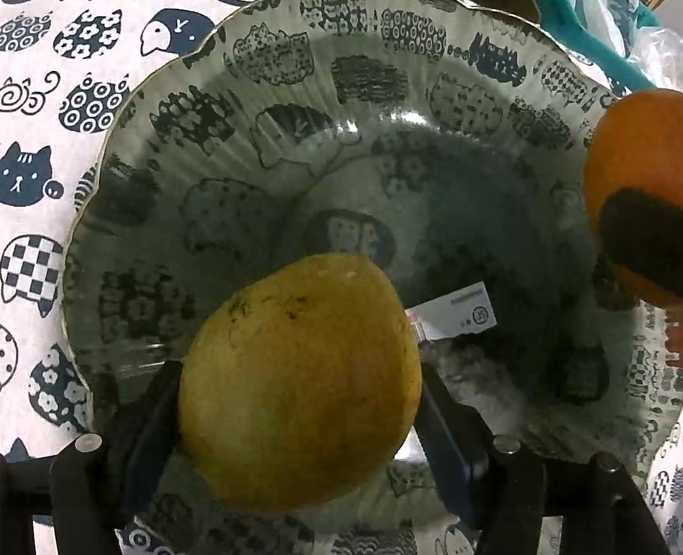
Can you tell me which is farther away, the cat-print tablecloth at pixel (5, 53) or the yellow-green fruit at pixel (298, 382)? the cat-print tablecloth
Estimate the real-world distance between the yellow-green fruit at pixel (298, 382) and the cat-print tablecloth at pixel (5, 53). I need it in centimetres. approximately 23.8 cm
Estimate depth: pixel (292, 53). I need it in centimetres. approximately 16.5 cm
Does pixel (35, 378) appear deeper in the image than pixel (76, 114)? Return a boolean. false
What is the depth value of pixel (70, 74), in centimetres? approximately 13.8 cm
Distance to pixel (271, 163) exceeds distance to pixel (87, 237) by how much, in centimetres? approximately 6.0 cm
